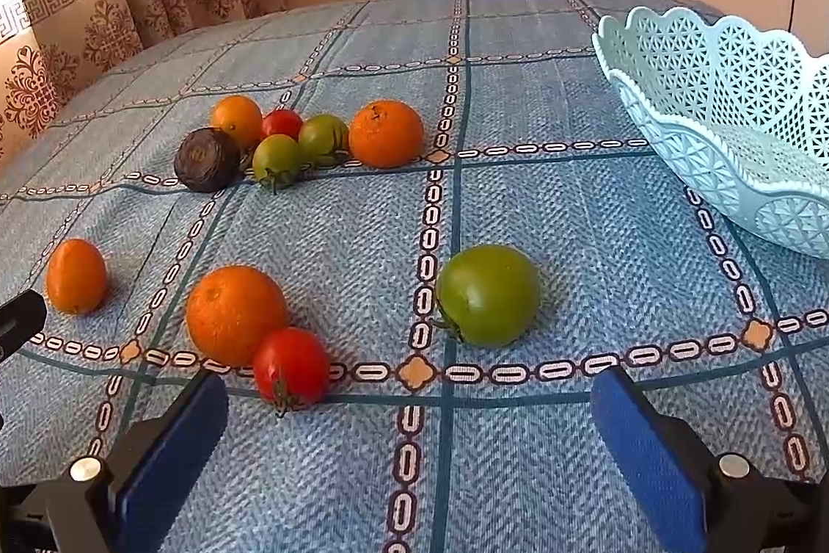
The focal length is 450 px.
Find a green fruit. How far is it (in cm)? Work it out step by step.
Position in the image: (488, 290)
Opposite edges: (436, 295), (539, 295)
Span in the image = 539 - 436 = 103 px
Real span ~ 3.4 cm
Depth = focal length * real span / span in the image = 450 * 3.4 / 103 = 14.9 cm
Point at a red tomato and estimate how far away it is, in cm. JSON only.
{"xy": [293, 366], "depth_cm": 13.6}
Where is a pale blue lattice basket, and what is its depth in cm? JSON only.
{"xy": [696, 95], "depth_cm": 22.4}
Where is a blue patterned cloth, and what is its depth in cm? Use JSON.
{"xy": [439, 539], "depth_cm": 10.9}
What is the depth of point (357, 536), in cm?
11.3
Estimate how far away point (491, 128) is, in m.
0.25
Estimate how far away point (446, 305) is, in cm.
14.9
